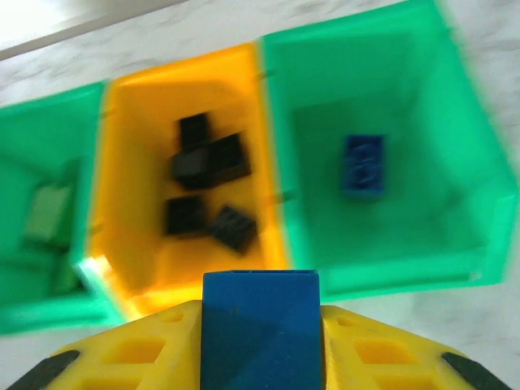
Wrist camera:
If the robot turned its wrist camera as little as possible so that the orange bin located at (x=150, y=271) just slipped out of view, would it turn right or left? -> Right
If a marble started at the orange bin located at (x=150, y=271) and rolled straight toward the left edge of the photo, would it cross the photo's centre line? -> No
